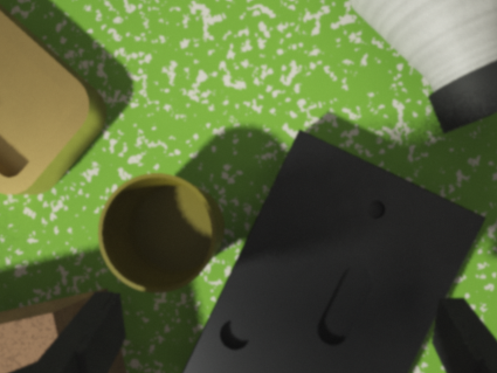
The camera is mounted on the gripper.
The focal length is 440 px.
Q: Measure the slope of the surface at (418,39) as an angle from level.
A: about 63°
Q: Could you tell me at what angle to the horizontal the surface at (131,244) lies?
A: about 84°
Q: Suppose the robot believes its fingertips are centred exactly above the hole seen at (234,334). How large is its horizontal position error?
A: about 2.2 cm
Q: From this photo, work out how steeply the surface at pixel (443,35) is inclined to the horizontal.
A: about 42°
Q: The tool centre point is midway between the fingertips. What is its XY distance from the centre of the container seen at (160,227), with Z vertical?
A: about 4.6 cm
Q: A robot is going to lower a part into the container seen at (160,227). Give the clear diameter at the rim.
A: about 3.6 cm
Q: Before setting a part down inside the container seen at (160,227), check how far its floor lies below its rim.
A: about 2.3 cm
